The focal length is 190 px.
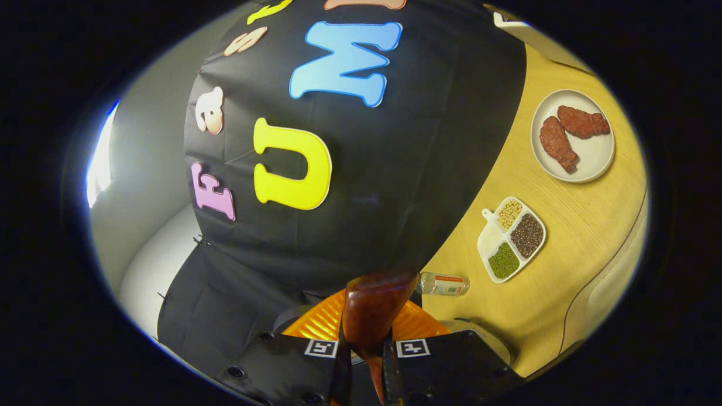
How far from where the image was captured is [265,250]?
2.527 feet

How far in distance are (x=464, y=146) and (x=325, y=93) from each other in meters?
0.423

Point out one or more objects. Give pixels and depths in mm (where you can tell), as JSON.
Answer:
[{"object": "small bottle", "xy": [443, 284], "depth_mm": 368}, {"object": "plate", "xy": [594, 164]}]

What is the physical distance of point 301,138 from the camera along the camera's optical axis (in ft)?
1.619

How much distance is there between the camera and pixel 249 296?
2.585ft

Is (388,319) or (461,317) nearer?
(388,319)

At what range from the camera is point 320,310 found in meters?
0.090

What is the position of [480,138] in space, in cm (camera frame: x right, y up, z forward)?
(32.8, 20.6, 41.7)

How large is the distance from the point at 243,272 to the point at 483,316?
1.061m

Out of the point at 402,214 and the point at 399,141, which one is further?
the point at 402,214

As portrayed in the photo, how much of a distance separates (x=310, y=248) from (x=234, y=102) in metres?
0.727

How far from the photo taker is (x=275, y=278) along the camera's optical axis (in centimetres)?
79.1

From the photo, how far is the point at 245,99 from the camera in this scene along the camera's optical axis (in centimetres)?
46.6

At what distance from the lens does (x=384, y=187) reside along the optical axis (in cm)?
54.4

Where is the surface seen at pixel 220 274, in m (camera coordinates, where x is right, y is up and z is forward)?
(-0.863, -0.482, 0.824)

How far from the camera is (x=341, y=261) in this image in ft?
2.334

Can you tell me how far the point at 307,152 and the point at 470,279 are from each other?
596 millimetres

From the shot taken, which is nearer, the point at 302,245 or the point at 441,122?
the point at 441,122
